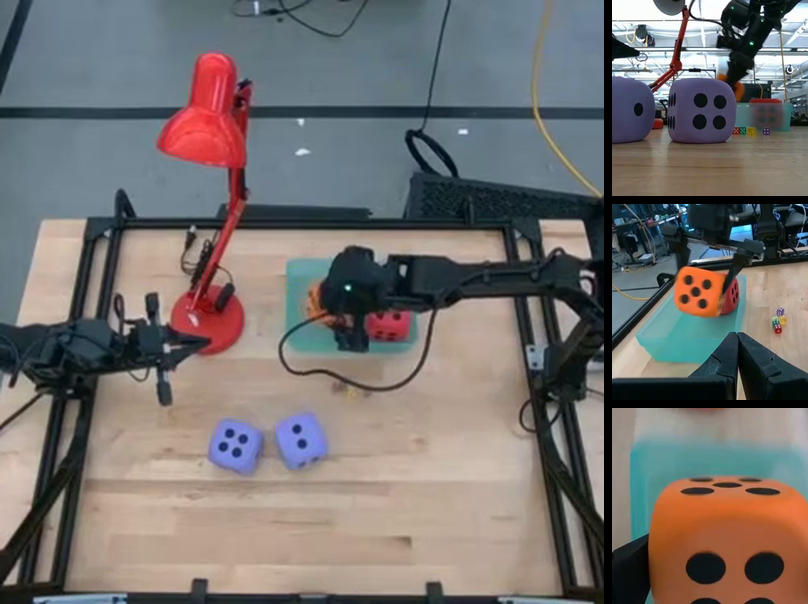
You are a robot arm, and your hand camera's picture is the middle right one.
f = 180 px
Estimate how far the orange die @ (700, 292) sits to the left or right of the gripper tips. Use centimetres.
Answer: From here, 4.6 cm to the left.
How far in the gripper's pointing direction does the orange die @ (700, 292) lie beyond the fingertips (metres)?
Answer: About 0.214 m along the axis.
